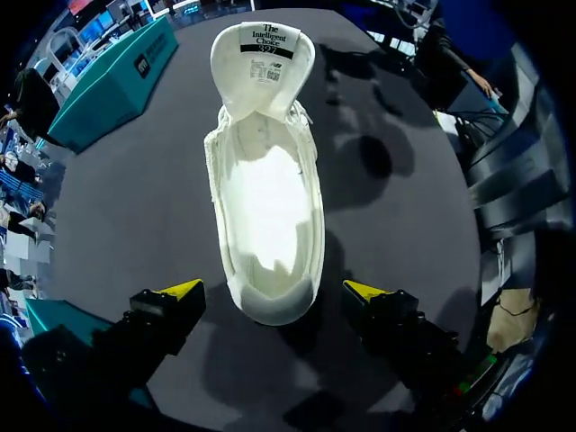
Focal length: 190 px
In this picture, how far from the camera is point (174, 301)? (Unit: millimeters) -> 65 mm from the camera.
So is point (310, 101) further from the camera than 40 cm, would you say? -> No.
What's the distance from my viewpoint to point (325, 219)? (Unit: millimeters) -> Close to 216 mm.
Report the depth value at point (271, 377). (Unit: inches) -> I'd say 6.8 in.
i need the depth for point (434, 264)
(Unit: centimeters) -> Roughly 19.6 cm from the viewpoint.
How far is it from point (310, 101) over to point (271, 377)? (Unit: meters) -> Roughly 0.397 m.
